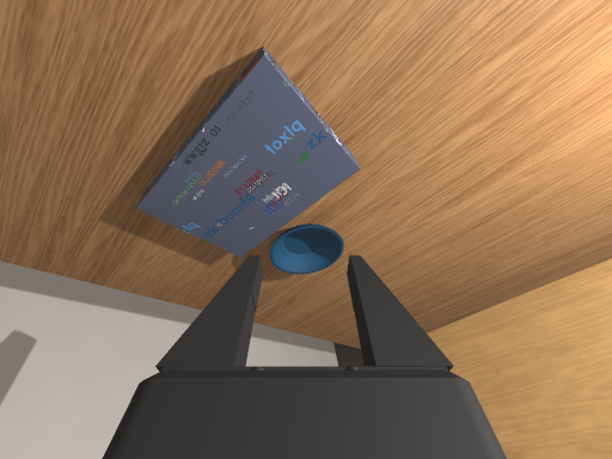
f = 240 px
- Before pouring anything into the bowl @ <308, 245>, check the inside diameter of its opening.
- ~10.1 cm.
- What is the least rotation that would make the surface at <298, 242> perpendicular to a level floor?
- ~90 degrees.
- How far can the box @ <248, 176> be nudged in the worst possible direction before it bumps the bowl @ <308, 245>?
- ~0.8 cm.
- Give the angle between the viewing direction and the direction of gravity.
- ~47 degrees.
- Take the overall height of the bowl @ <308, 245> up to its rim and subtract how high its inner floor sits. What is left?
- ~2.3 cm.
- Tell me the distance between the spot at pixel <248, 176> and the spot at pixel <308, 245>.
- ~16.2 cm.
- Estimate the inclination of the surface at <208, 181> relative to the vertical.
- ~90 degrees.
